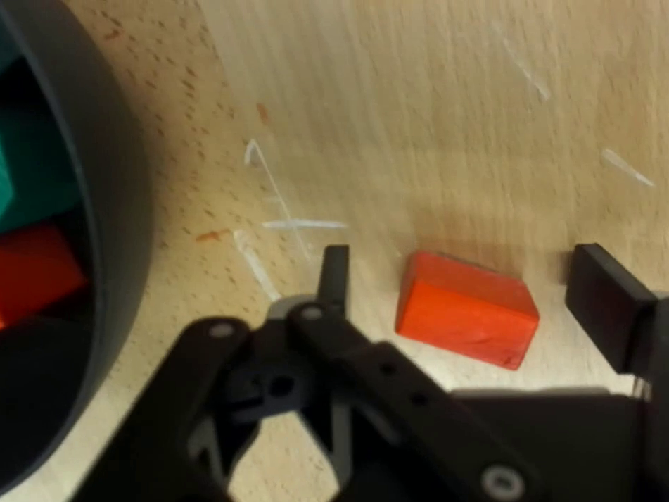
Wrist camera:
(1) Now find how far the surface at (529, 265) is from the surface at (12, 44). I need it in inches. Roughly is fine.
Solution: Looks like 6 inches.
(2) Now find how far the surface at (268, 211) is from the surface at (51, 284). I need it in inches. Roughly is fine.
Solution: Looks like 3 inches.
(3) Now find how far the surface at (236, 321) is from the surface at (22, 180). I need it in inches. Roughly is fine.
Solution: Looks like 3 inches.
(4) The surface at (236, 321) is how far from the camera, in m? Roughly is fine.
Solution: About 0.11 meters.
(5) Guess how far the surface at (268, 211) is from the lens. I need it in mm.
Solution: The surface at (268, 211) sits about 172 millimeters away.
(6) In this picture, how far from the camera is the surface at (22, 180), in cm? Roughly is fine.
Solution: 14 centimeters, roughly.
